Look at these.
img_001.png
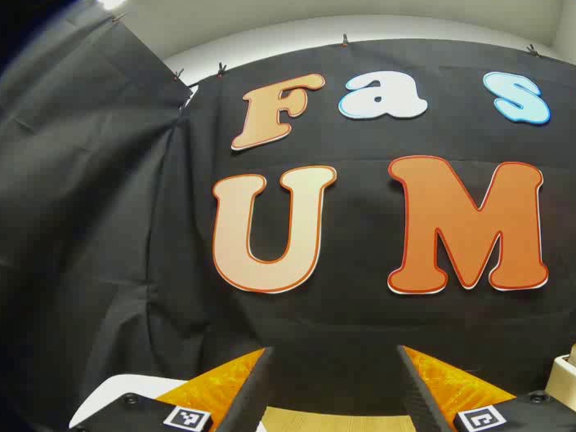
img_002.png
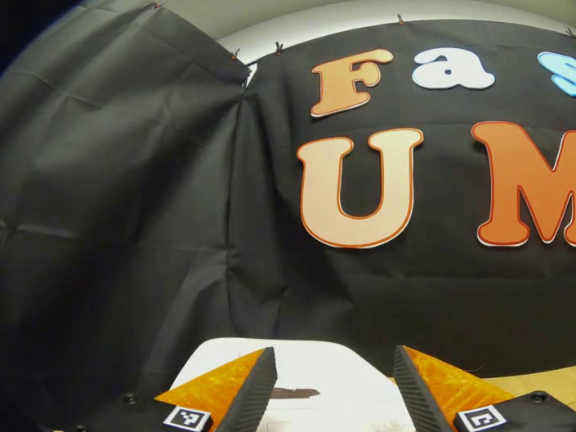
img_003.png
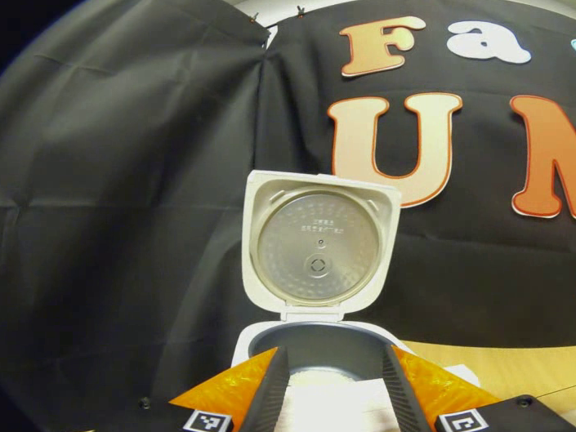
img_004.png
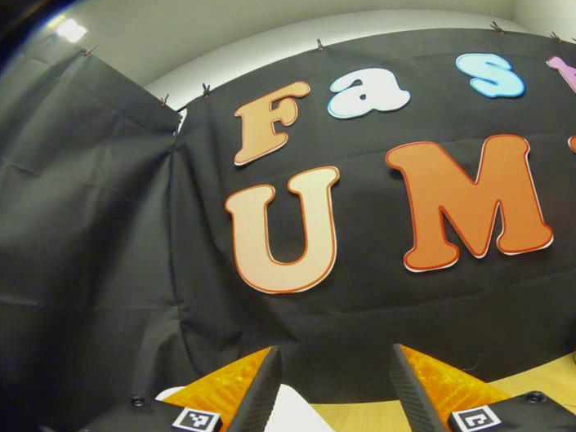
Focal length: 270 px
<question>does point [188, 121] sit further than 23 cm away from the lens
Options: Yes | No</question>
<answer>Yes</answer>
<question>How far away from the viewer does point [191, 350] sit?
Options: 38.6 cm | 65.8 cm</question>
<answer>38.6 cm</answer>
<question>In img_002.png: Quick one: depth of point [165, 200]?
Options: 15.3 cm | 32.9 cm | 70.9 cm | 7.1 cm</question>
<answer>70.9 cm</answer>
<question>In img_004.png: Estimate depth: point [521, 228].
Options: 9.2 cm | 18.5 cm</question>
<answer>18.5 cm</answer>
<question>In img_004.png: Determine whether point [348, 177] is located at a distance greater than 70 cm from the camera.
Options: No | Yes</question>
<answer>No</answer>
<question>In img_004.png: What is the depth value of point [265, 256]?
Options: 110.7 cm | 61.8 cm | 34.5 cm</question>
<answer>34.5 cm</answer>
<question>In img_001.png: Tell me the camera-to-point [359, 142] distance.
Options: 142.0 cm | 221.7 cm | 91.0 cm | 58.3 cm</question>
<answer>58.3 cm</answer>
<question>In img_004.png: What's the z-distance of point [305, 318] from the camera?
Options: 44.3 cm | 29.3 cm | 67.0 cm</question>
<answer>29.3 cm</answer>
